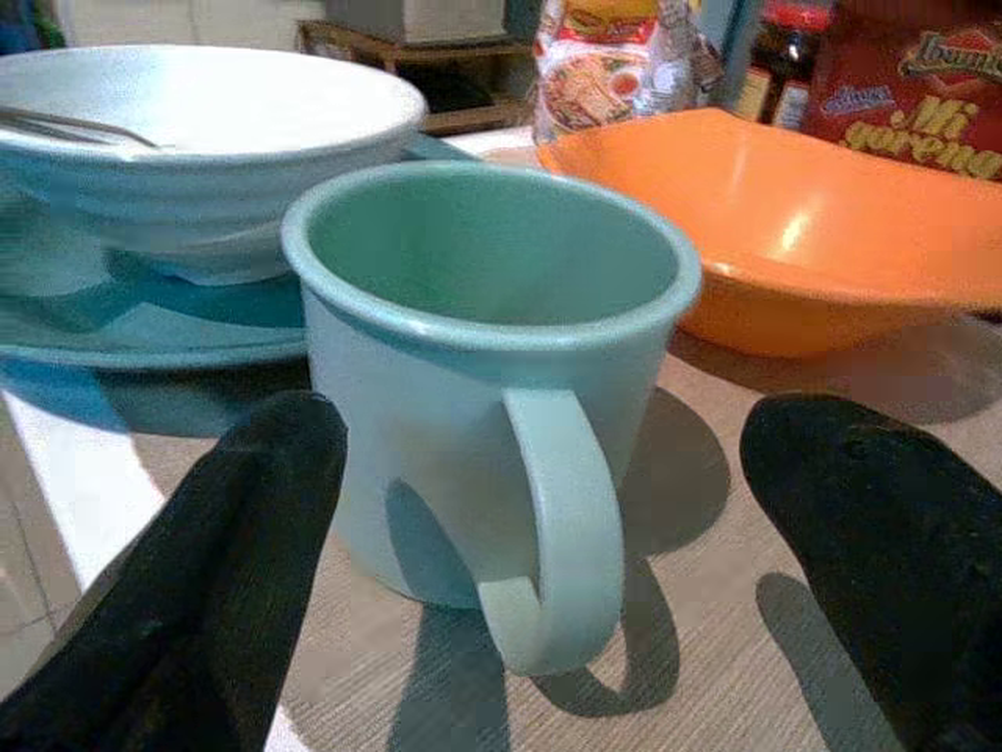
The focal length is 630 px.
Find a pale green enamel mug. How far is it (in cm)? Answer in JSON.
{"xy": [487, 376], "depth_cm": 10.1}
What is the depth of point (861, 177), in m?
0.30
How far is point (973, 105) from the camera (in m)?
0.28
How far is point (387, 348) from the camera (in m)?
0.10
